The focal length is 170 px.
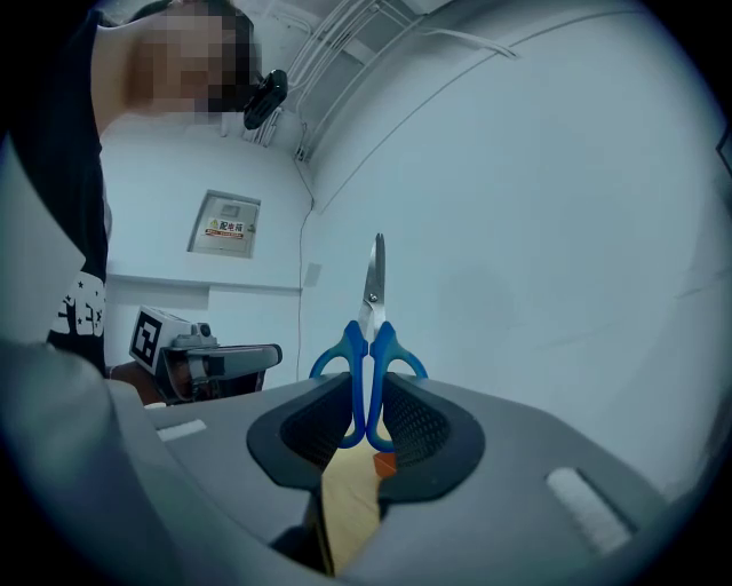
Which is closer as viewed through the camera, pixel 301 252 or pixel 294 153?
pixel 301 252

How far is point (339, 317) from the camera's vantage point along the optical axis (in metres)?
1.07

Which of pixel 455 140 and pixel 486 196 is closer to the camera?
pixel 486 196

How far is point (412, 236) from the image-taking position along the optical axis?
2.253ft

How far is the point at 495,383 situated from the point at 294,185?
6.588 feet

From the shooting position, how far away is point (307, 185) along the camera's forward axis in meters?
1.57

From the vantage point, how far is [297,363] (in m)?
1.16

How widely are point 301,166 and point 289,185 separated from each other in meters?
0.37

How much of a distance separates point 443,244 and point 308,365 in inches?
46.98

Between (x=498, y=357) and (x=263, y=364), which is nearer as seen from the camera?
(x=263, y=364)

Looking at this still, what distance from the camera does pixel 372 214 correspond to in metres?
0.89

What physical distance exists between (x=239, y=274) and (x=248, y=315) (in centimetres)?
29.1

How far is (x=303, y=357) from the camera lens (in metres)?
1.20

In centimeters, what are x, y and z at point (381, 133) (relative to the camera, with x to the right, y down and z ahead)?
(8.6, -97.1, 85.7)

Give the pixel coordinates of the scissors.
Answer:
(368, 345)

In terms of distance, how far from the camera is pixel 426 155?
2.069ft

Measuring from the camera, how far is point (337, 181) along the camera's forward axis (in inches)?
47.58

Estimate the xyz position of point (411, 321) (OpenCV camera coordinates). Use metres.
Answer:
(0.174, 0.126, 0.669)
